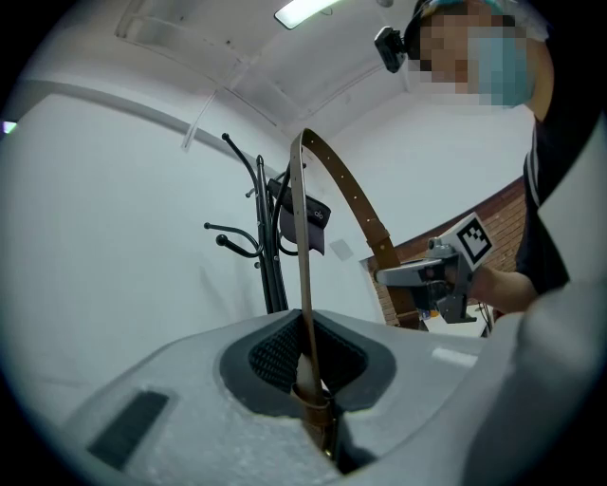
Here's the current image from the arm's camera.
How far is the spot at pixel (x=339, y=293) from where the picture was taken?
Depth: 1.105 meters.
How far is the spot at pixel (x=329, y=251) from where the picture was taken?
Depth: 1.299 meters.
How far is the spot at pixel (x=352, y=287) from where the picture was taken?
Depth: 1.292 meters.
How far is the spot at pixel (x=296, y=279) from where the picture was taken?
Depth: 0.799 meters.
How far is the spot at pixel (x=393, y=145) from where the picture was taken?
Depth: 1.272 meters.
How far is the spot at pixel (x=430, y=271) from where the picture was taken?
Depth: 0.173 meters.
